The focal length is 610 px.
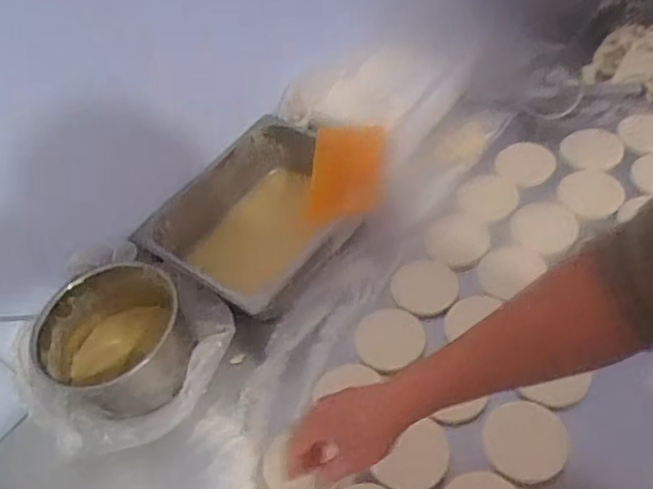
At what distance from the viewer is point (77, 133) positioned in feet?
2.436

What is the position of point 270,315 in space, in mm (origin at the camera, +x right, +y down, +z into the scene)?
(-82, 104, 888)

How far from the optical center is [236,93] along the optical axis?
3.412 feet

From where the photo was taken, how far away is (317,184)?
99.4cm

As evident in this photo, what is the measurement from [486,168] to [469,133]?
9.6cm

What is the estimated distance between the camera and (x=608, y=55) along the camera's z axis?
3.676ft

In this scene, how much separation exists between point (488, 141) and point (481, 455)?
0.567m

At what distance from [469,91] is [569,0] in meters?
0.309

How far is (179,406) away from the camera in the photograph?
826mm

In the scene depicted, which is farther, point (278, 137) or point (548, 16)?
point (548, 16)

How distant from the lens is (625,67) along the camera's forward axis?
3.548 feet

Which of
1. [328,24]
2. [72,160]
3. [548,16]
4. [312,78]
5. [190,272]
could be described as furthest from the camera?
[548,16]

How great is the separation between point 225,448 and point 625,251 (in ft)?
1.762

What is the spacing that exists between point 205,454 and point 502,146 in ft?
2.278

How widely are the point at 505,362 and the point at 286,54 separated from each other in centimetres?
63.4

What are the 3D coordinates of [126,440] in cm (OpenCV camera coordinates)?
(-25.9, 25.5, 79.4)

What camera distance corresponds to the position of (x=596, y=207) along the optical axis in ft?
3.015

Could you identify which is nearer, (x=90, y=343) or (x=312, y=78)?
(x=90, y=343)

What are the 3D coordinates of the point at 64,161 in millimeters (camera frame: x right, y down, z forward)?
(-334, -106, 781)

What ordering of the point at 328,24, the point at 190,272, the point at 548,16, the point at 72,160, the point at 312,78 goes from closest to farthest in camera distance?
1. the point at 72,160
2. the point at 190,272
3. the point at 328,24
4. the point at 312,78
5. the point at 548,16

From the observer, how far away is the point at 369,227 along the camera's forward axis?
0.953 meters

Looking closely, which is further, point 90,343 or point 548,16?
point 548,16

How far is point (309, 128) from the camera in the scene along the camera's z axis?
1.077 meters
